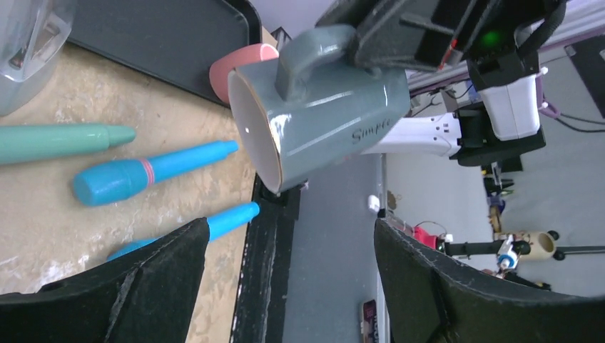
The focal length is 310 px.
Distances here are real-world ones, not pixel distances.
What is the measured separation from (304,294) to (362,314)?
24.0cm

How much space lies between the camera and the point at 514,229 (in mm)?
2363

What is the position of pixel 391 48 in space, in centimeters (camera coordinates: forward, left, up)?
(16.0, -4.4, 6.6)

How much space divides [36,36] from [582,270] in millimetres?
2843

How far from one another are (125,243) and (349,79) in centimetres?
32.4

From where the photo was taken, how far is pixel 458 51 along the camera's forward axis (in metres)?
0.190

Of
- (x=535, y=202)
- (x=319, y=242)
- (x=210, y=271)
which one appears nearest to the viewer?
(x=210, y=271)

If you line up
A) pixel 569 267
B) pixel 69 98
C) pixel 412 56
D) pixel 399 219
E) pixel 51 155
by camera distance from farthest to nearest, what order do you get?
pixel 569 267 > pixel 399 219 > pixel 69 98 > pixel 51 155 > pixel 412 56

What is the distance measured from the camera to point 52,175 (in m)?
0.308

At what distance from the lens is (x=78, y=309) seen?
62mm

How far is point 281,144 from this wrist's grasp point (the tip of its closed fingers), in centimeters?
4.3

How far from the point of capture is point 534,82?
1.151ft

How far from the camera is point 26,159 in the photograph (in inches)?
10.88

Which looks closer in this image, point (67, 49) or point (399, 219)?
point (67, 49)

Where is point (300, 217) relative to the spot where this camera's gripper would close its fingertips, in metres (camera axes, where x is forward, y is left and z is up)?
(0.483, 0.006, -0.065)

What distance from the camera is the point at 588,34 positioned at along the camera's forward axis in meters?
0.605

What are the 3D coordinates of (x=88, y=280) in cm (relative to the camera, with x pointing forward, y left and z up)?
(7.6, 5.5, -2.7)

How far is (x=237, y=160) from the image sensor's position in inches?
20.50

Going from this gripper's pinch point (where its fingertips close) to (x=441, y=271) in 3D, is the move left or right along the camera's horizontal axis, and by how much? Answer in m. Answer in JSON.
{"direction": "right", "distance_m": 0.044}

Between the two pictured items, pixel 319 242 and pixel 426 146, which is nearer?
pixel 426 146

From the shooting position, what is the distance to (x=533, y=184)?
2.379 metres

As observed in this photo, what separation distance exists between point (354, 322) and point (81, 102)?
0.691 meters

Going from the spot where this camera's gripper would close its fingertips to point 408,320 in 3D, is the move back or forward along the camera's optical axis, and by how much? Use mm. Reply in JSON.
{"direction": "back", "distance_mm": 49}

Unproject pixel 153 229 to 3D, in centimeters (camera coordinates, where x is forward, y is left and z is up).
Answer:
(38.2, 19.3, -6.9)

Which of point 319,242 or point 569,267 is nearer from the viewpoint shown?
point 319,242

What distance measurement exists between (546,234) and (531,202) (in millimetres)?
280

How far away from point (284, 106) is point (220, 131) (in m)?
0.368
